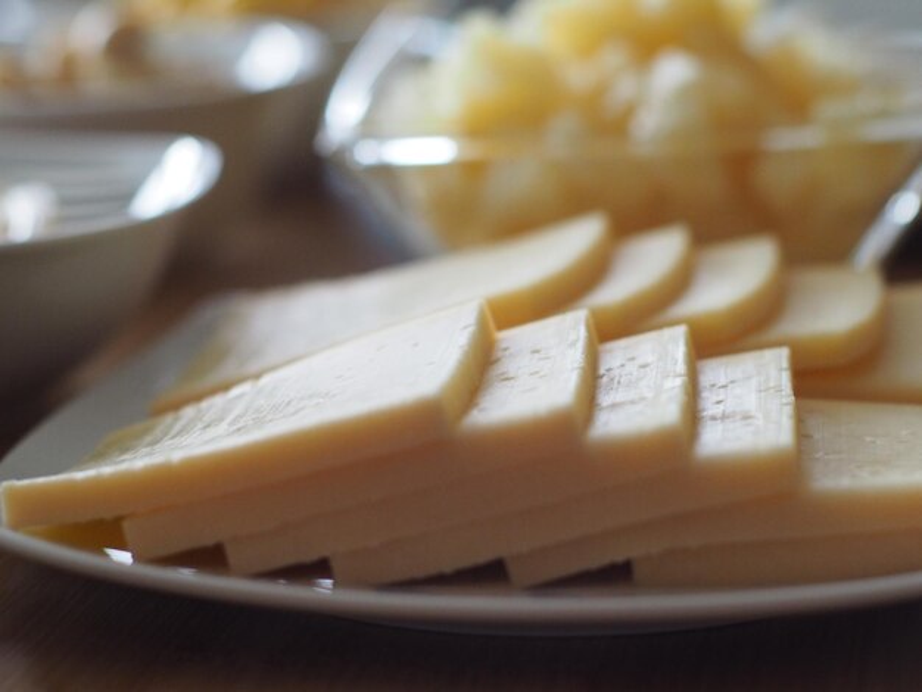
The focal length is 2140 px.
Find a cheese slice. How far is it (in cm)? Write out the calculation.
Location: (482, 443)
Edge pixels: (137, 554), (592, 373)
Size in the image = √((592 - 137)² + (554 - 373)²) = 490 px
Real size ≈ 8.1 cm
Distance = focal length × real size / size in the image = 2140 × 8.1 / 490 = 35.4 cm
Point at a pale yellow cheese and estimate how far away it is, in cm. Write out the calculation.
Location: (710, 477)
Edge pixels: (343, 579), (794, 415)
Size in the image = √((794 - 343)² + (579 - 415)²) = 480 px
Real size ≈ 7.9 cm
Distance = focal length × real size / size in the image = 2140 × 7.9 / 480 = 35.2 cm
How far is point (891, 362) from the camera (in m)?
0.413
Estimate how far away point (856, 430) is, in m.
0.378
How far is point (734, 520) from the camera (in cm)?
34.8
